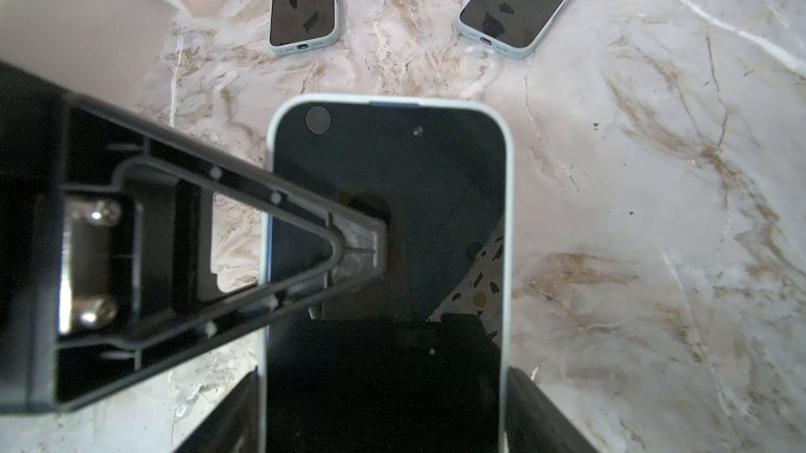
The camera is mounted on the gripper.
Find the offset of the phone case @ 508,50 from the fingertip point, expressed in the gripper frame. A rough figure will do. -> right: 11 centimetres, up: 8 centimetres, forward: 23 centimetres
